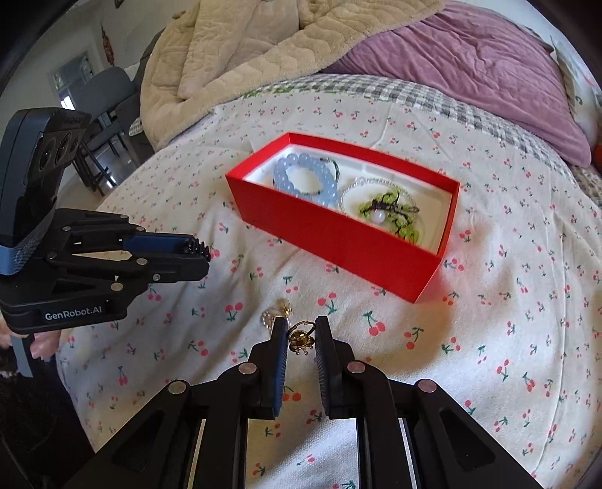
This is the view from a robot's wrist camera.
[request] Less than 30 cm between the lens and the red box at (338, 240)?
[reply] Yes.
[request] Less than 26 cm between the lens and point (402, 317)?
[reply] Yes.
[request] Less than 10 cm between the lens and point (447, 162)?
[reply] No.
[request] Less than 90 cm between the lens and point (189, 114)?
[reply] Yes.
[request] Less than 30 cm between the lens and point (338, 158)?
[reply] Yes.
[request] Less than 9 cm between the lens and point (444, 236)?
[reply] No.
